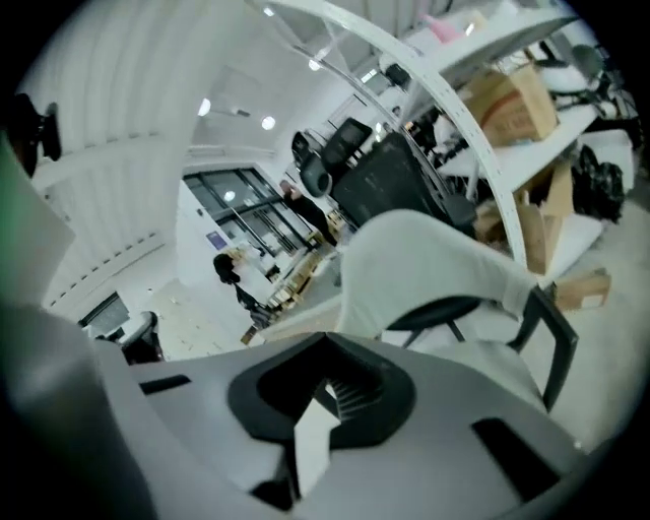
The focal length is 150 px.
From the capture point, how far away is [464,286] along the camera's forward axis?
0.882ft

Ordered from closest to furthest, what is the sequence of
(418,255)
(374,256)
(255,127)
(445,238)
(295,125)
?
1. (445,238)
2. (418,255)
3. (374,256)
4. (255,127)
5. (295,125)

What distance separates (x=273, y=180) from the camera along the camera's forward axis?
5.728 m

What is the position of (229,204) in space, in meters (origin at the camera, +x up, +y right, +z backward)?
(1.587, -2.915, -4.038)

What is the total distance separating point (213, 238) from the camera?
9.362 ft

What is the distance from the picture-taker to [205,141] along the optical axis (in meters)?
3.250

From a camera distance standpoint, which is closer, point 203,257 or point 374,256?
point 374,256

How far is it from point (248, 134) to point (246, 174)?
1.515 m

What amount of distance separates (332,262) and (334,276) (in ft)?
1.981

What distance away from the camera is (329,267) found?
241.8 cm

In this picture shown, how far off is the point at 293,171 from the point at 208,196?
154.53 inches

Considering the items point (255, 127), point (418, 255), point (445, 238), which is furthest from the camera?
point (255, 127)

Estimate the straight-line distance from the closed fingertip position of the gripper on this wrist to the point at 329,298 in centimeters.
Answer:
152.6

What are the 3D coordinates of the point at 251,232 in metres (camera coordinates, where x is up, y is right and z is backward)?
(0.717, -2.122, -4.091)

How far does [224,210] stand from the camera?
3690 millimetres

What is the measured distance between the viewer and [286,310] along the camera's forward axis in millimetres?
2332

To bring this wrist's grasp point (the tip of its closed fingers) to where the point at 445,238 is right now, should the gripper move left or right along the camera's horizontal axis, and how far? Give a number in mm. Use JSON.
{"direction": "right", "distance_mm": 251}

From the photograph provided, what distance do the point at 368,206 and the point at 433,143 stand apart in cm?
247.1

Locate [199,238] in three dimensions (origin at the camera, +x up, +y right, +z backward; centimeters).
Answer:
(39.1, -260.2, -262.1)

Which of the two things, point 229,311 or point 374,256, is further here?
point 229,311

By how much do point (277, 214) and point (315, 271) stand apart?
3.496 m

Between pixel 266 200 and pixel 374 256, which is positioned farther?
pixel 266 200

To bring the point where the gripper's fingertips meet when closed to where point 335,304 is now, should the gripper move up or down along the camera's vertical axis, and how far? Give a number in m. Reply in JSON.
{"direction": "down", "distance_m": 0.433}

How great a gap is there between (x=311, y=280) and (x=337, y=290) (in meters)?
1.085

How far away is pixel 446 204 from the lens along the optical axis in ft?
1.461

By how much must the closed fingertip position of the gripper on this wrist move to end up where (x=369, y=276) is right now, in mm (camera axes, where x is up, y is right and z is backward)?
(-1, 128, -304)

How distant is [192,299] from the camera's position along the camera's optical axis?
175.6cm
